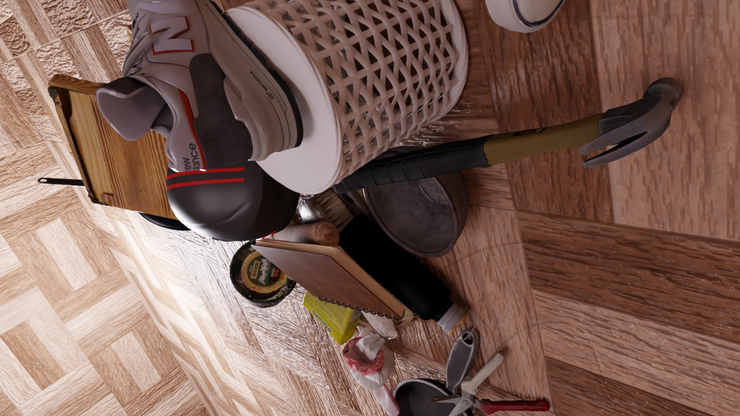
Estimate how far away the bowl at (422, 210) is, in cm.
64.2
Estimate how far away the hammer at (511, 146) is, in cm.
48.6
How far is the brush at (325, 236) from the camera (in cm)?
86.1
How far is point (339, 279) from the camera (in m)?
0.782
